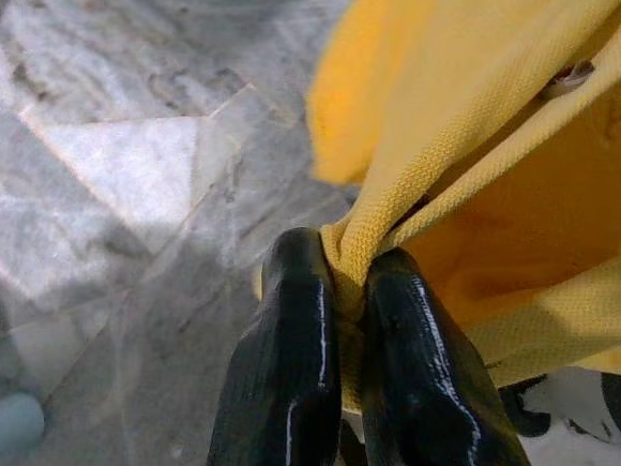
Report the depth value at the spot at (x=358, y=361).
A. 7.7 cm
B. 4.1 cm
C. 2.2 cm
A
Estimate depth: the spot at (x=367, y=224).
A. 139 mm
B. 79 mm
B
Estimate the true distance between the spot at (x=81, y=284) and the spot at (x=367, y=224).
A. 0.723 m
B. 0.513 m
A
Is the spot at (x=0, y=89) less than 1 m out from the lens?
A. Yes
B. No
A
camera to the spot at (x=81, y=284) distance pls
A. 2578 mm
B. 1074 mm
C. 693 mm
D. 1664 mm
C
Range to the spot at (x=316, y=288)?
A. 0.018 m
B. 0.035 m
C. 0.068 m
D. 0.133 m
C
